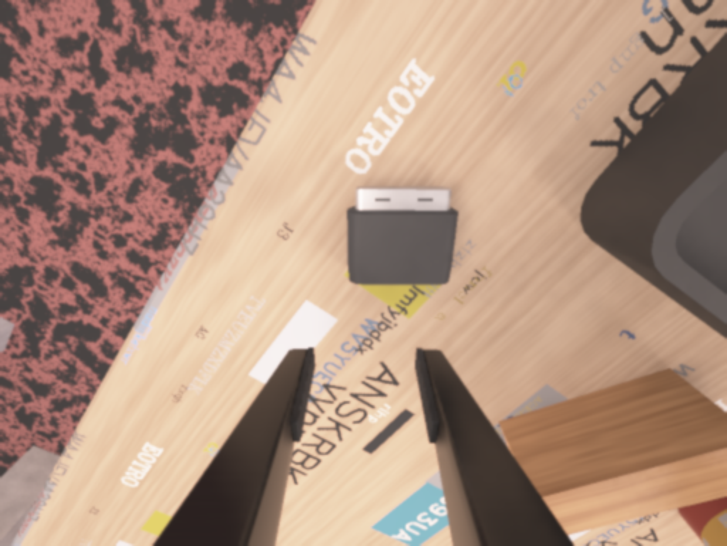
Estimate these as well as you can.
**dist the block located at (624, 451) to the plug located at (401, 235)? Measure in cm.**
13 cm

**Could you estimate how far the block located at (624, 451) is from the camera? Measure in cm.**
13 cm

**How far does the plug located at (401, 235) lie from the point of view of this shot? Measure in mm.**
115 mm

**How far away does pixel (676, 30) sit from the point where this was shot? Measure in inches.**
4 in

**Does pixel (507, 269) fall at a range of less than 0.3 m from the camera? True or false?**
true

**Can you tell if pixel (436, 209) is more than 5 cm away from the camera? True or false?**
true

